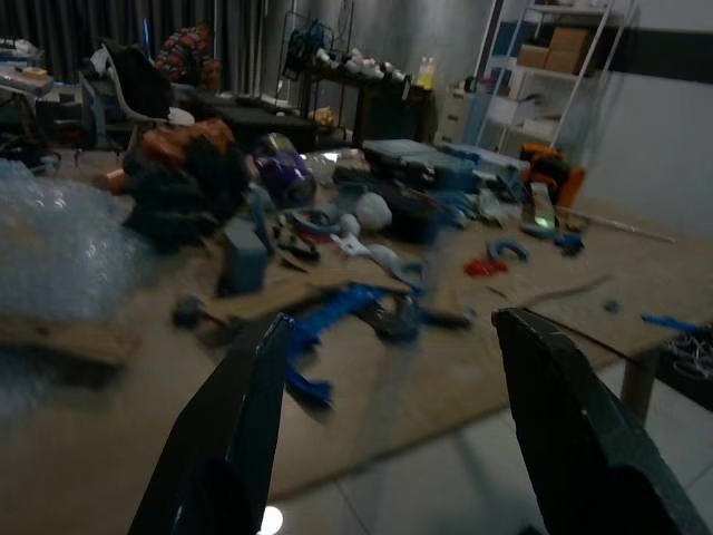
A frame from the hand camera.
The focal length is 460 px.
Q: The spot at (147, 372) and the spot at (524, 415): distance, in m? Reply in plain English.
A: A straight line from the spot at (147, 372) to the spot at (524, 415) would be 0.283 m long.
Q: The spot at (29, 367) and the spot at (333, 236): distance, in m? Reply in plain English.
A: A straight line from the spot at (29, 367) to the spot at (333, 236) would be 0.347 m long.
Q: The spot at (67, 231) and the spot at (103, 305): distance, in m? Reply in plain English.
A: A straight line from the spot at (67, 231) to the spot at (103, 305) would be 0.062 m long.
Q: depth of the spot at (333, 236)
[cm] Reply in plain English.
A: The estimated depth of the spot at (333, 236) from the camera is 56.4 cm.
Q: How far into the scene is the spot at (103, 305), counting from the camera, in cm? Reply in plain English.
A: The range from the camera to the spot at (103, 305) is 32.6 cm.
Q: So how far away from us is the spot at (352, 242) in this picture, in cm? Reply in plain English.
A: Along the camera's viewing axis, the spot at (352, 242) is 55.4 cm out.
